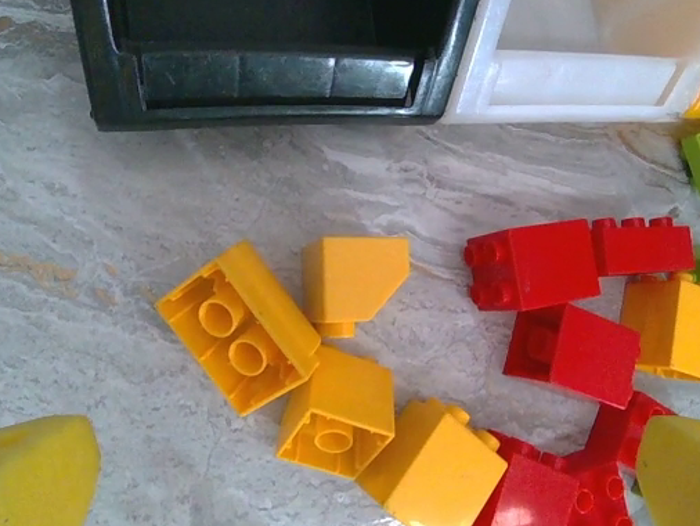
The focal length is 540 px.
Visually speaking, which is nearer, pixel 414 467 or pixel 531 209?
pixel 414 467

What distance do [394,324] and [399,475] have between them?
0.059m

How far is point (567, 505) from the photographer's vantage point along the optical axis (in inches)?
7.87

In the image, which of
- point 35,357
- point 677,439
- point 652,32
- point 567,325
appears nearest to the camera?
point 677,439

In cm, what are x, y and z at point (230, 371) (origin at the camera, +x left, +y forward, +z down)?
(4.0, 18.5, 3.7)

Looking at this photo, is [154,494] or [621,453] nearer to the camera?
[154,494]

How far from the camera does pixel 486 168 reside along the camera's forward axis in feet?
0.789

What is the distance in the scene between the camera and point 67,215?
0.188m

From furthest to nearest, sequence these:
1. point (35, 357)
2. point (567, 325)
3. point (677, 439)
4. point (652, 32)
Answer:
point (652, 32) > point (567, 325) > point (35, 357) > point (677, 439)

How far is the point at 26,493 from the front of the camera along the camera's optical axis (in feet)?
0.255

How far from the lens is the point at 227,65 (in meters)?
0.167

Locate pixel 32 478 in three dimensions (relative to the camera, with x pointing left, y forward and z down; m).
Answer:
(0.046, 0.079, 0.031)

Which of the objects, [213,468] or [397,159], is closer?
[213,468]

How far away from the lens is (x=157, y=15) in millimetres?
201

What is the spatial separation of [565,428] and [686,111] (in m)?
0.151

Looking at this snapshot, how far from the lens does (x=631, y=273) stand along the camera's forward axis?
221 mm

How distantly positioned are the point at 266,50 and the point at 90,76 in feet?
0.171

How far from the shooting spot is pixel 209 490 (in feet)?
0.635

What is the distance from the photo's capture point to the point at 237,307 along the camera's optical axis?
6.88 inches

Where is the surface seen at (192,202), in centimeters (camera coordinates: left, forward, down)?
(5.8, 20.1, -2.2)

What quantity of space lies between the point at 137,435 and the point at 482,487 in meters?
0.120

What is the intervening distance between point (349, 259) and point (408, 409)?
6.8 centimetres

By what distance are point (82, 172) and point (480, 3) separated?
0.148 m
